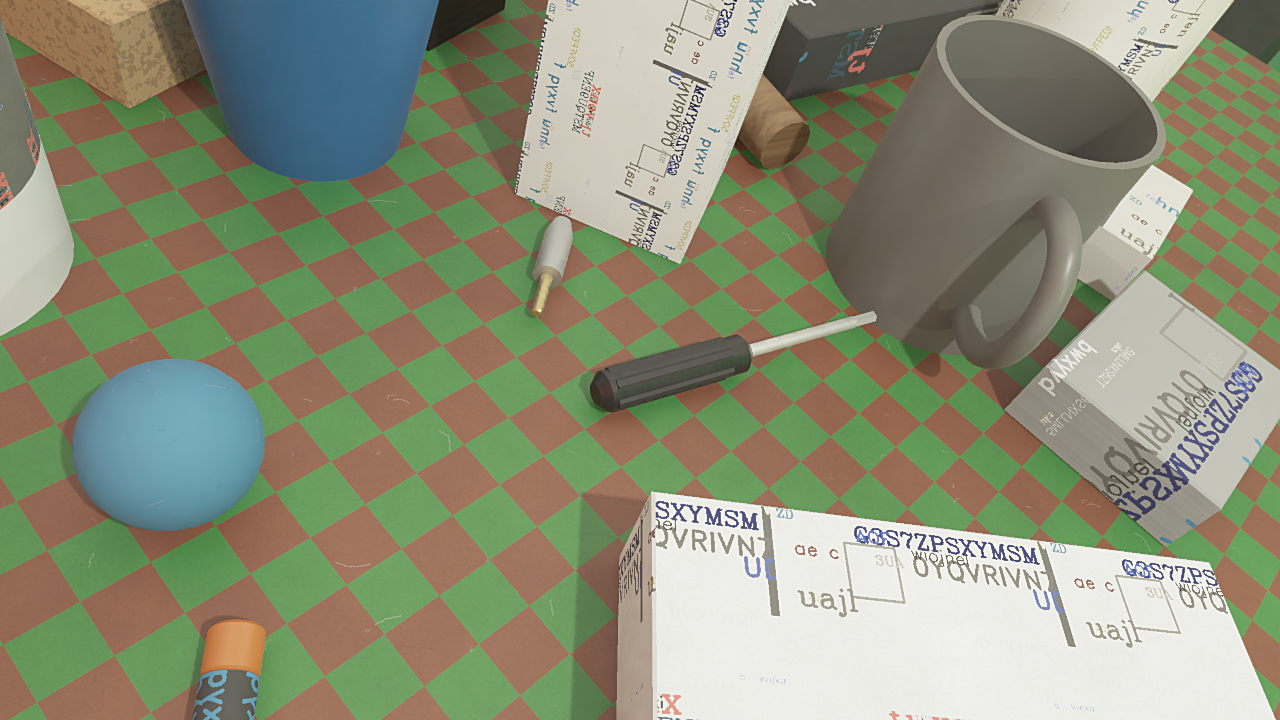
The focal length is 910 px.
Operator: Next: depth of the plug @ column 551, row 260 minus depth of the ball @ column 168, row 445.
Robot: 0.105 m
Operator: what depth is point column 407, row 17 at
Robot: 0.282 m
Operator: Distance of point column 1134, row 201 from the lens?
Robot: 0.395 m
Operator: What depth would a depth sensor at the camera report for point column 1017, row 138?
Robot: 0.277 m
